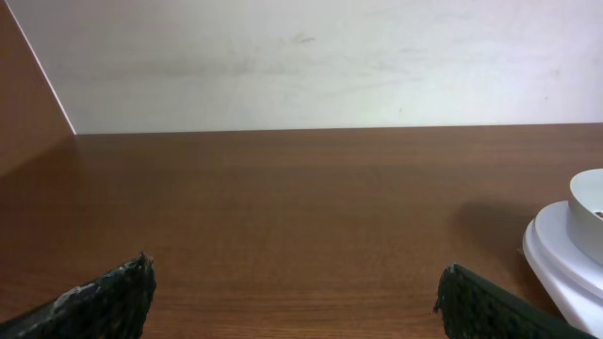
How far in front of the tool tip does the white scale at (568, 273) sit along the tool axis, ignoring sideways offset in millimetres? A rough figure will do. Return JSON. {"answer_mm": 118}
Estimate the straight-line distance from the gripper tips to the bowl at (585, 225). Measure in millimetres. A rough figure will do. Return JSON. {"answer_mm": 274}
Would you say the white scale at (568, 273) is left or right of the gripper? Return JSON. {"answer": "right"}
